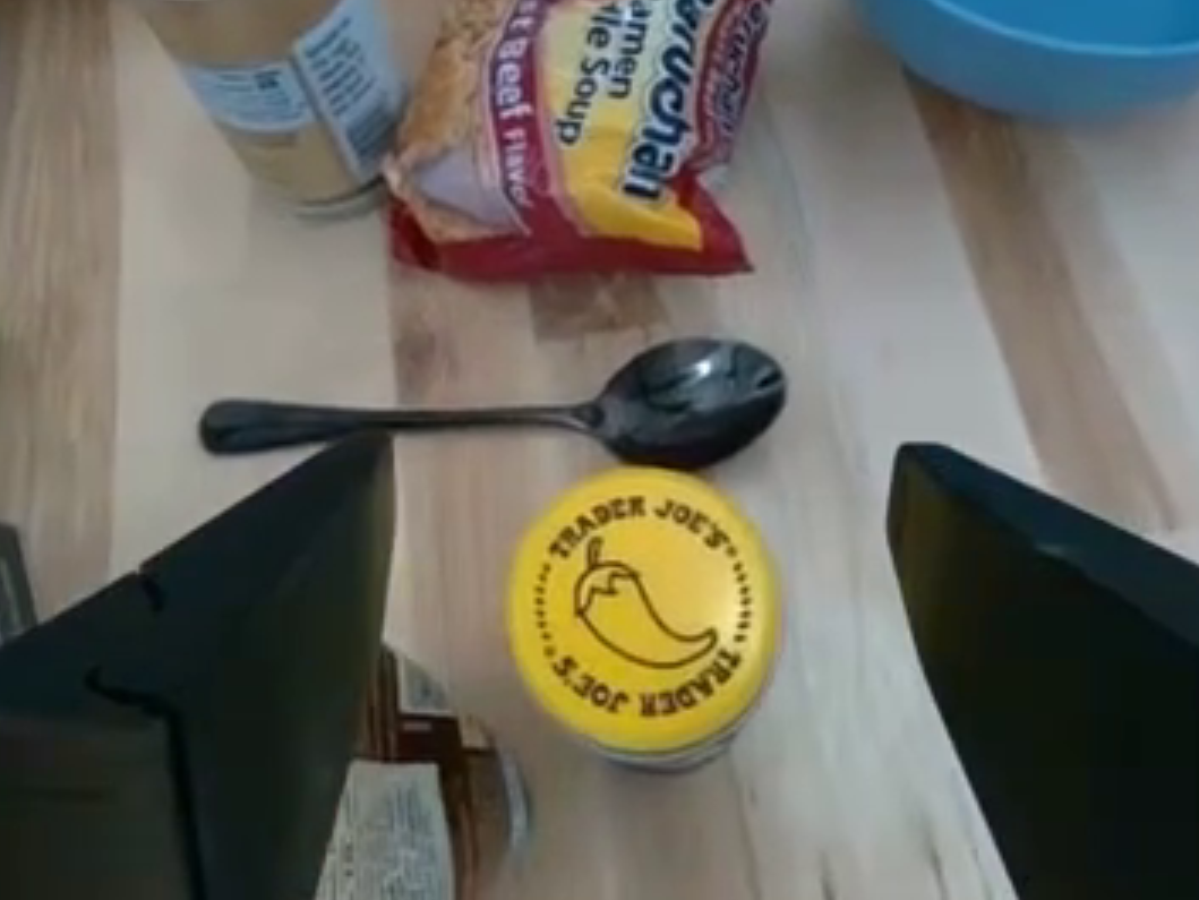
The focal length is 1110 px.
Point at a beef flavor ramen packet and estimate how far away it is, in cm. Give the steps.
Position in the image: (579, 106)
Edges: (433, 52), (748, 101)
Size in the image = √((748 - 433)² + (101 - 52)²) = 319 px
Actual size ≈ 9.6 cm
Distance from the camera = focal length × actual size / size in the image = 1110 × 9.6 / 319 = 33.4 cm
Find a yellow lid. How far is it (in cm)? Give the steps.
Position in the image: (647, 579)
Edges: (643, 470), (643, 752)
Size in the image = 752 - 470 = 282 px
Actual size ≈ 4.8 cm
Distance from the camera = focal length × actual size / size in the image = 1110 × 4.8 / 282 = 18.9 cm
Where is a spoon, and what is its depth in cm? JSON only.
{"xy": [691, 399], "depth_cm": 30.0}
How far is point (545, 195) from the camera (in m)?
0.304
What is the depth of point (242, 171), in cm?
37.5
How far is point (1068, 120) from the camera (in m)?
0.348
